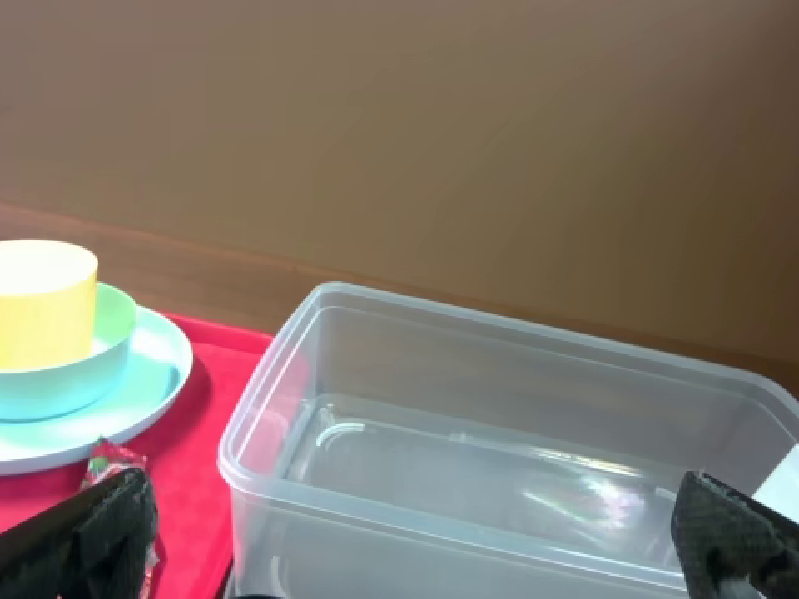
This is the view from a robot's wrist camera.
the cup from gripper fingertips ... 12.1 inches
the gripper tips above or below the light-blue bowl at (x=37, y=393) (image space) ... below
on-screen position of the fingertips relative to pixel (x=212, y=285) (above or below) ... below
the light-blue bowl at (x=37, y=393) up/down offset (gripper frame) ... 4.2 inches down
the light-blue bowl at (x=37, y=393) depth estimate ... 12.0 inches
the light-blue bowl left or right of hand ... left
